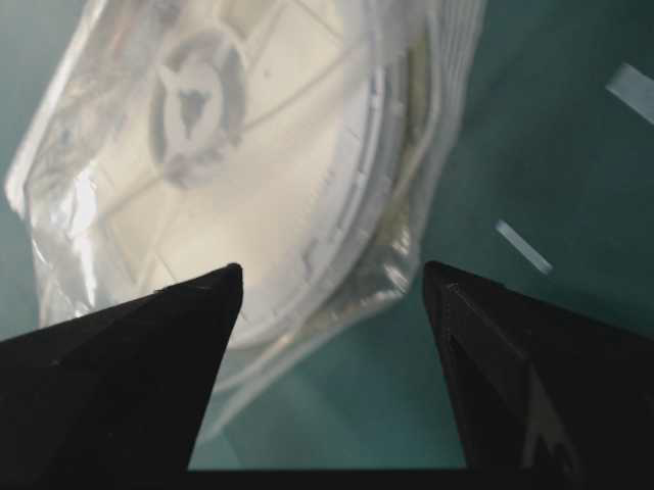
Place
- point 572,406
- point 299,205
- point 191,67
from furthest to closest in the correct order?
point 191,67
point 299,205
point 572,406

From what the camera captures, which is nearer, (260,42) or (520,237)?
(520,237)

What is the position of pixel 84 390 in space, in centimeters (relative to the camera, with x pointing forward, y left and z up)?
(8.9, 3.2, -1.8)

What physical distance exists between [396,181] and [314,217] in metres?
0.03

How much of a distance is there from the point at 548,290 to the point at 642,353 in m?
0.09

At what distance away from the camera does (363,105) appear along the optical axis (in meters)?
0.20

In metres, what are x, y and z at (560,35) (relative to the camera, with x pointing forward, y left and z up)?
(0.167, -0.060, 0.055)

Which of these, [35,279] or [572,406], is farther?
[35,279]

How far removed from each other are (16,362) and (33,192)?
0.922ft

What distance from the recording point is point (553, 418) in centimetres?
7.6

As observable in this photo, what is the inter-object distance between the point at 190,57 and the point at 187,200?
0.06 m

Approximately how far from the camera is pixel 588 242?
16.2 cm

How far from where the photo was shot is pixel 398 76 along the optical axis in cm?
19.6

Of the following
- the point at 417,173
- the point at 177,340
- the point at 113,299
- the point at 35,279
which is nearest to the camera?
the point at 177,340

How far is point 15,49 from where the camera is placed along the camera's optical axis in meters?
0.37

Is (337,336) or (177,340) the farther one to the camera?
(337,336)

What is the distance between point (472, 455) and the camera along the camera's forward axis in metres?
0.12

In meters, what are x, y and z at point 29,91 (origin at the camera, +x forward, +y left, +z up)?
(0.356, 0.157, 0.088)

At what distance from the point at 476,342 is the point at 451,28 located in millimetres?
113

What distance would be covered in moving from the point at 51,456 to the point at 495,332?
6.2cm

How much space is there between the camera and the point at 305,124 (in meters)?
0.22

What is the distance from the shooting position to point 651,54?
0.15 meters

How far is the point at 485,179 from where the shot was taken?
0.591 ft
